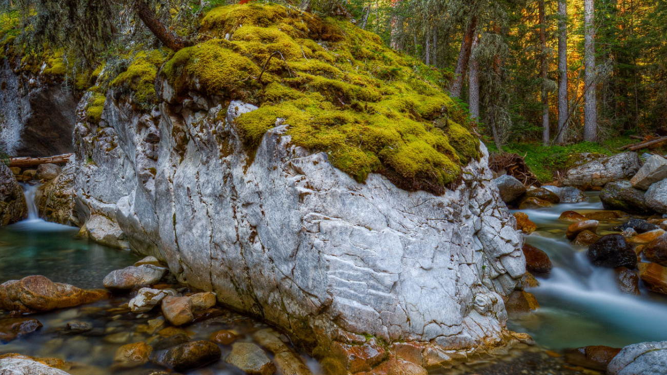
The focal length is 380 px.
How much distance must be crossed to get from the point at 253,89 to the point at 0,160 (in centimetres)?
1045

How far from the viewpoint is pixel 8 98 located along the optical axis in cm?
1688

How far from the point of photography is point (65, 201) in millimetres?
11647

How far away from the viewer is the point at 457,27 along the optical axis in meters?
16.5

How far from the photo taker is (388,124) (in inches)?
236

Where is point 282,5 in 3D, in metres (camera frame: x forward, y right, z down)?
(7.91, -1.16, -3.93)

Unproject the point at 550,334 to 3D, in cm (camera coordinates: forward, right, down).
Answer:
(619, 307, 213)

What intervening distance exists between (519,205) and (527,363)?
9.54 meters

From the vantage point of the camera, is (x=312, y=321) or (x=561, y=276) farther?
(x=561, y=276)

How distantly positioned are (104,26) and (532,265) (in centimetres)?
999

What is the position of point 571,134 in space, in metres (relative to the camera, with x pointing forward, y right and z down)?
(22.42, 12.40, -2.91)

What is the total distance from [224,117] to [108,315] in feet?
12.2

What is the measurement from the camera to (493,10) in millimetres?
15569

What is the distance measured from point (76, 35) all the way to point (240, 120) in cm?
422

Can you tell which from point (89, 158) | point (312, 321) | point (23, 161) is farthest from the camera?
point (23, 161)

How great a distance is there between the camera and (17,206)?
11.1m

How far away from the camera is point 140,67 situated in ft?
26.4

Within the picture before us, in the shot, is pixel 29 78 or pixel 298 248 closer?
pixel 298 248

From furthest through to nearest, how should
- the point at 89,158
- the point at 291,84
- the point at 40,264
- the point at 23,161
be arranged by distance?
the point at 23,161 > the point at 89,158 > the point at 40,264 > the point at 291,84

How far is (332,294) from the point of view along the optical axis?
182 inches

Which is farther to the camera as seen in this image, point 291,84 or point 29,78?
point 29,78

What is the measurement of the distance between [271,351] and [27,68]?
19.2 metres

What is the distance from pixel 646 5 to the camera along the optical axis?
2024cm
